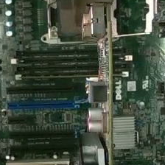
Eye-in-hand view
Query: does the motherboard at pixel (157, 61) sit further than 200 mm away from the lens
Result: Yes
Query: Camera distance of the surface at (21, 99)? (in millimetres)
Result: Maybe 391 mm.
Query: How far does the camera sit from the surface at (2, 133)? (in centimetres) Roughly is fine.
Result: 39 cm, roughly.
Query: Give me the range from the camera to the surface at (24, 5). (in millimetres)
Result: The depth is 377 mm.
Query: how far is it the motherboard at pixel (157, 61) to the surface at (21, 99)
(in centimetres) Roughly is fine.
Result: Around 19 cm, point to point.
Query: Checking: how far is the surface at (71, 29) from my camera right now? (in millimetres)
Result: Maybe 386 mm.
